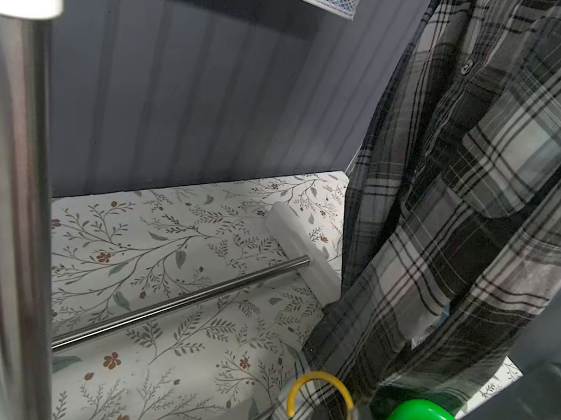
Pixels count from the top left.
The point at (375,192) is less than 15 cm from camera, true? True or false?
false

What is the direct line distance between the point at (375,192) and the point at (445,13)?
approximately 16.9 cm

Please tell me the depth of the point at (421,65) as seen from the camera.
approximately 33.7 cm

